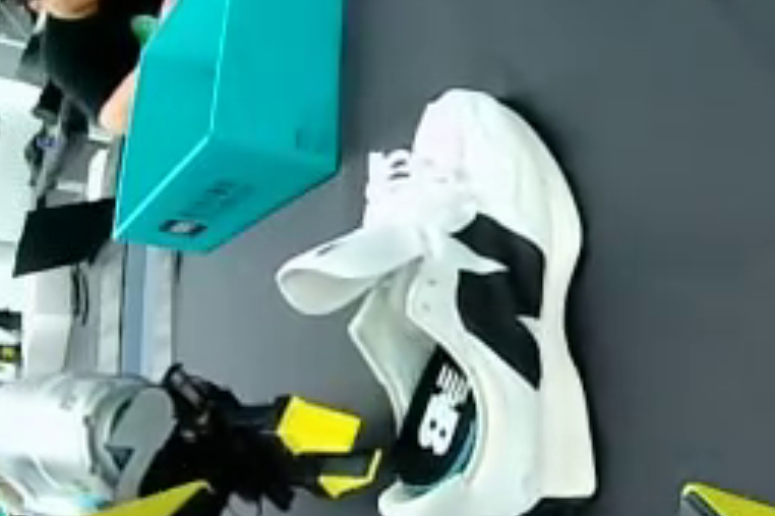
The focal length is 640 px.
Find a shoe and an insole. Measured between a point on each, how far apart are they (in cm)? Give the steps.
Shoe: pixel (459, 261), depth: about 35.9 cm
Insole: pixel (440, 425), depth: about 34.4 cm
Gap across the image: about 9.1 cm
Depth gap = 35.9 - 34.4 = 1.5 cm
Distance = sqrt(gap across the image^2 + depth gap^2) = sqrt(9.1^2 + 1.5^2) = 9.2 cm
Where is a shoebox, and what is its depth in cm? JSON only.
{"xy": [236, 114], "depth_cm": 55.6}
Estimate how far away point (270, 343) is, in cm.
68.8
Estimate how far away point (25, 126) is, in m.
3.946
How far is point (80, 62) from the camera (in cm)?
139.2
